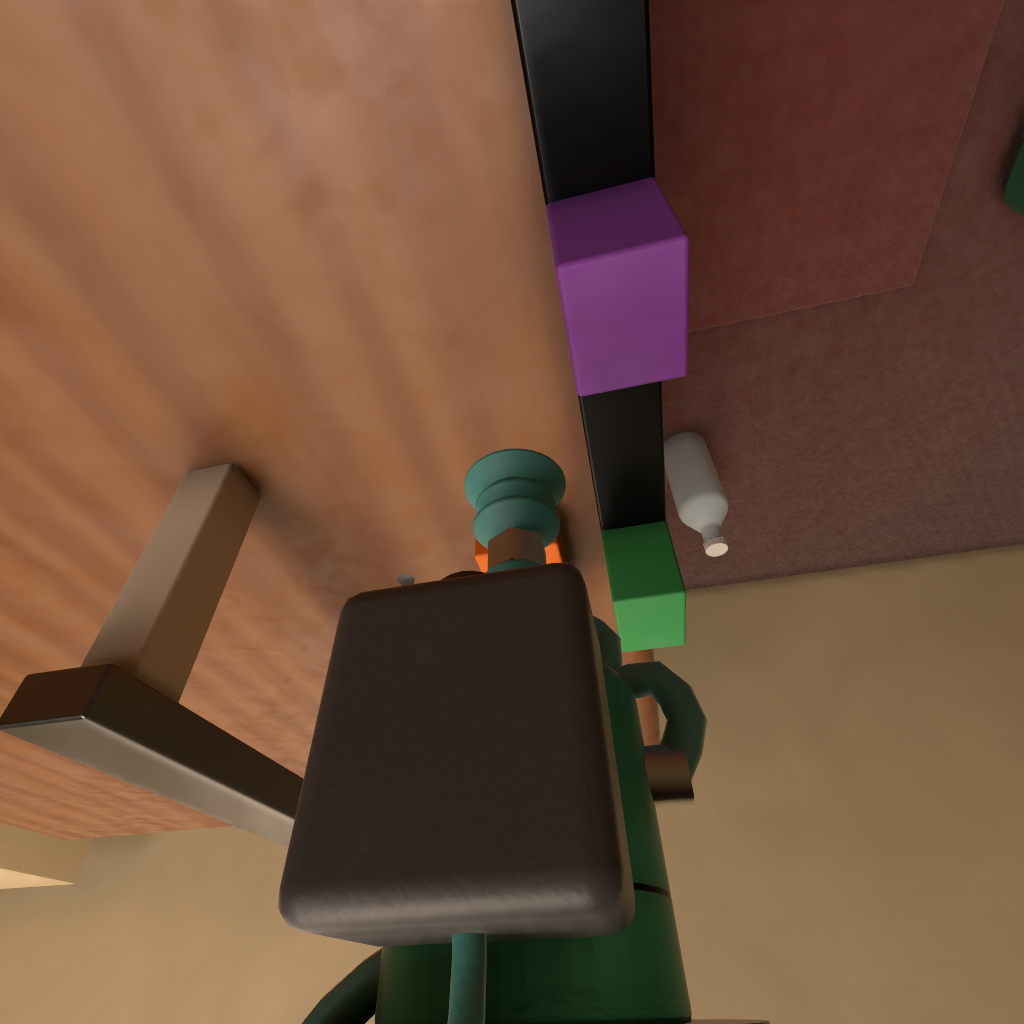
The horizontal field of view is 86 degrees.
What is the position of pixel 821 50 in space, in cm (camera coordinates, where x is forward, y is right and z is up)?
(73.4, 41.2, 61.5)

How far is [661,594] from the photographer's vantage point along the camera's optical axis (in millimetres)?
301

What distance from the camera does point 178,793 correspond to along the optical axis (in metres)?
0.264

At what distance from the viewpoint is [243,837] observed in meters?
1.505

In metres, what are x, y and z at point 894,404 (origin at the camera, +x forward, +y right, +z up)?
(1.183, 0.822, 0.231)

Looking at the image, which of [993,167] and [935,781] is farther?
[935,781]

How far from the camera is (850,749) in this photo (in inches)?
51.86

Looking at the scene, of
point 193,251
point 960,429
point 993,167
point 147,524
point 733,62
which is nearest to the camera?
point 193,251

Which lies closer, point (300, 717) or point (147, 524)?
point (147, 524)

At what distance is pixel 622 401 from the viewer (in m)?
0.267

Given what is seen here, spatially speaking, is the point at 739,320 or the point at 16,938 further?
the point at 16,938

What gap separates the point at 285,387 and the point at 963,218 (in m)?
1.142

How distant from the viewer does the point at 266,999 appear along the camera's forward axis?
4.111 feet

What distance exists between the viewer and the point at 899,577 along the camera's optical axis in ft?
5.149

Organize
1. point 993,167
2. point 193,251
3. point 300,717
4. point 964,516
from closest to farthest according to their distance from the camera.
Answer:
point 193,251 < point 300,717 < point 993,167 < point 964,516

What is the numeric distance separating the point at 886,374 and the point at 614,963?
1347 millimetres

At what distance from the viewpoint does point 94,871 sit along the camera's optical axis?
60.47 inches

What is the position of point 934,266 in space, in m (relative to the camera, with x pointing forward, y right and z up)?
(0.963, 0.739, 0.429)

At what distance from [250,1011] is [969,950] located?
150.7 centimetres

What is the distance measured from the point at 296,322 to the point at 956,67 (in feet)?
3.303

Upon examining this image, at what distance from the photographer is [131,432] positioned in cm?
29.4

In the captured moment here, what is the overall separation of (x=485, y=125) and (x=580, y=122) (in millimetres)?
35

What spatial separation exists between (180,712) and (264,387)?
15.4 centimetres
